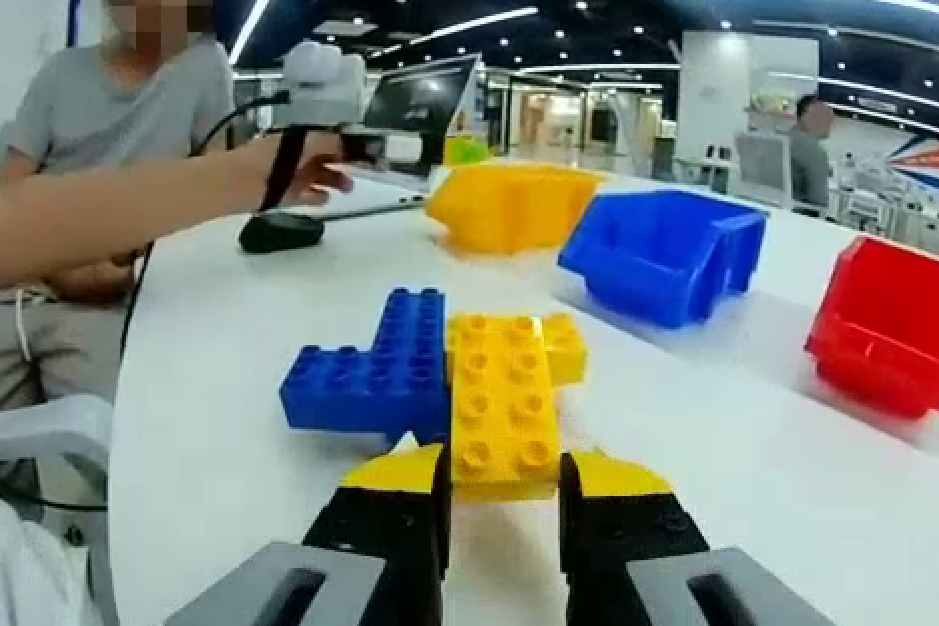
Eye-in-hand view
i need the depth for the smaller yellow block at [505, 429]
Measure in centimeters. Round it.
Looks like 11 cm.

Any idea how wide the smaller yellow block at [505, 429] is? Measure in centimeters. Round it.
About 3 cm, judging by the image.

